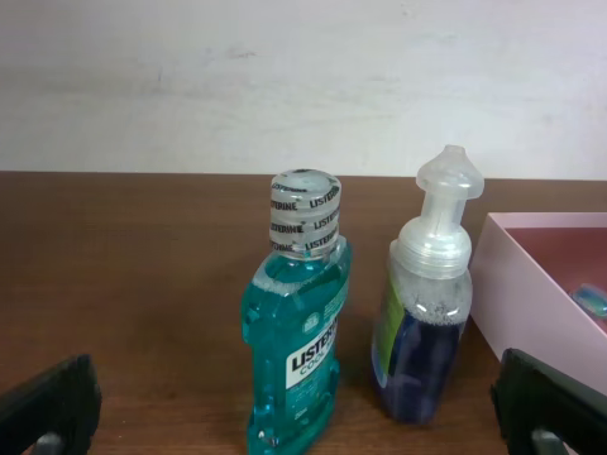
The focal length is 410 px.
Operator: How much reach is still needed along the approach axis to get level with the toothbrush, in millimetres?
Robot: around 241 mm
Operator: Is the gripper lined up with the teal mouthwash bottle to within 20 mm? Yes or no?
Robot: no
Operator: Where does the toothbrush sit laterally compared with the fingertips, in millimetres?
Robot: 279 mm right
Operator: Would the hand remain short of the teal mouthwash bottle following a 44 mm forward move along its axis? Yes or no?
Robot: yes
